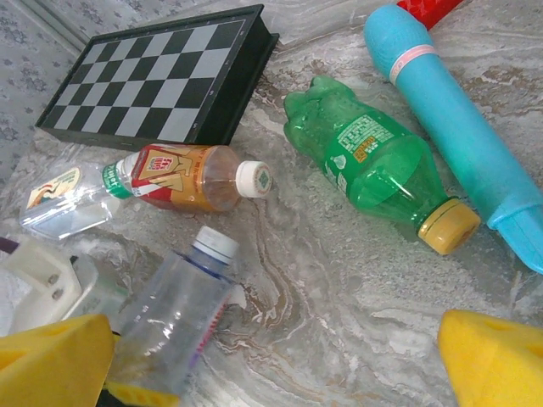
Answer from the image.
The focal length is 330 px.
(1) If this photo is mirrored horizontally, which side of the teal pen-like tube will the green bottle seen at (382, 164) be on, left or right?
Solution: Right
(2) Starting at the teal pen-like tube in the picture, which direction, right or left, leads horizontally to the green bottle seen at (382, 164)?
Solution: Left
